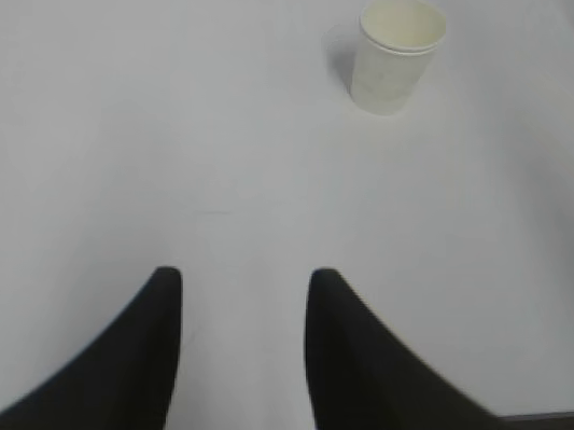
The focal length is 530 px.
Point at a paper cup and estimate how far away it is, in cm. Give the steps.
Position in the image: (403, 28)
Opposite edges: (361, 37), (423, 71)
Size in pixels = sqrt((423 - 361)^2 + (71 - 37)^2) = 71 px
Real size ≈ 5.8 cm
Depth = focal length * real size / size in pixels = 530 * 5.8 / 71 = 43.3 cm
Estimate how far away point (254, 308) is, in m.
0.361
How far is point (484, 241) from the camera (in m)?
0.400
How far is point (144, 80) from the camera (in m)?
0.505
